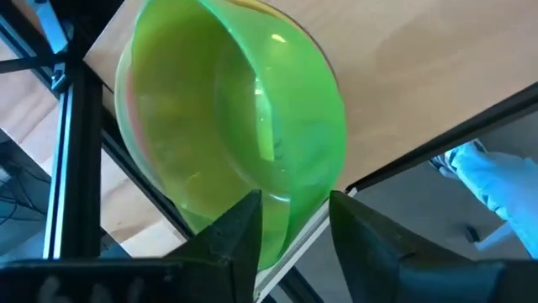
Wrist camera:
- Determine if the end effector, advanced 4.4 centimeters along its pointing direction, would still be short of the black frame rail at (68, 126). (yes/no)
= Yes.
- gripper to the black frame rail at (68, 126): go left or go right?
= left
